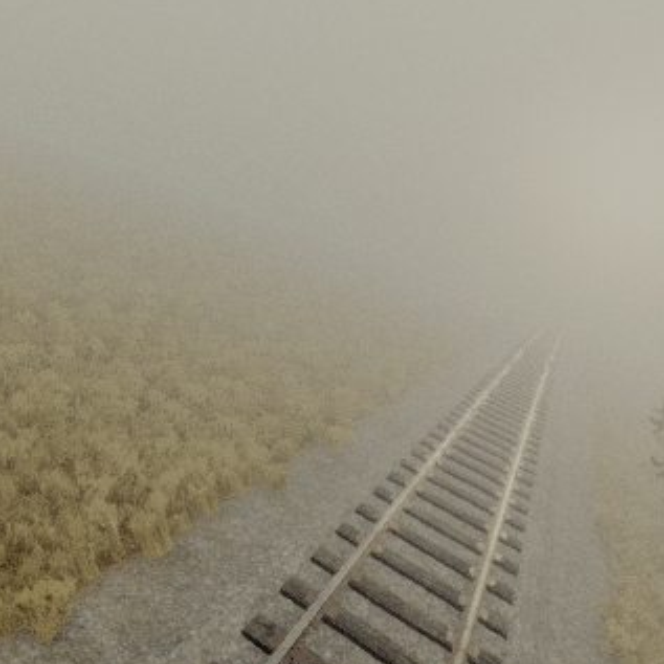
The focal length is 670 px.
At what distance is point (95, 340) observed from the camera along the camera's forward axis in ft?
49.0

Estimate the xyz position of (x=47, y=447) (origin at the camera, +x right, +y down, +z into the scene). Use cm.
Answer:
(-430, 171, 990)

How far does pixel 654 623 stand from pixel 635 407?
30907mm

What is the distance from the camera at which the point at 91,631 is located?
6.83 m

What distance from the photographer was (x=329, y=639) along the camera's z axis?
27.1 feet

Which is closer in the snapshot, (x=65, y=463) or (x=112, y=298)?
(x=65, y=463)

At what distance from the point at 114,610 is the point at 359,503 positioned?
5.55 metres

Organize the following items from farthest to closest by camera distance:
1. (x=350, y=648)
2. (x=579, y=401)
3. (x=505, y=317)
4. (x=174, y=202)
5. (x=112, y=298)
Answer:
(x=505, y=317)
(x=174, y=202)
(x=579, y=401)
(x=112, y=298)
(x=350, y=648)

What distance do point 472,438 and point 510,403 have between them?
24.3 feet

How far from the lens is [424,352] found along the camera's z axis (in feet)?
105

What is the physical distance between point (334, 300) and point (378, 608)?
85.3ft

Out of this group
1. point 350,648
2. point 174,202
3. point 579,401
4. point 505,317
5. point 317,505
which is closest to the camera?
point 350,648

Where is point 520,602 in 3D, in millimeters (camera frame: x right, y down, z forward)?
(2633, 3855, 11342)

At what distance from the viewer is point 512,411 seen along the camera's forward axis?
2472 cm

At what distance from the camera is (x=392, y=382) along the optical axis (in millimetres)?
21125

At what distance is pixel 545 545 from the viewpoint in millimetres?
14282

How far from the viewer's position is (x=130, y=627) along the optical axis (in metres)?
7.13

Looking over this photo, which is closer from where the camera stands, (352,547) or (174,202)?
(352,547)

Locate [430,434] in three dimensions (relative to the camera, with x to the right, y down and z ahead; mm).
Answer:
(2260, 2380, 17871)

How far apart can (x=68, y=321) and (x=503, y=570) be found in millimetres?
9852
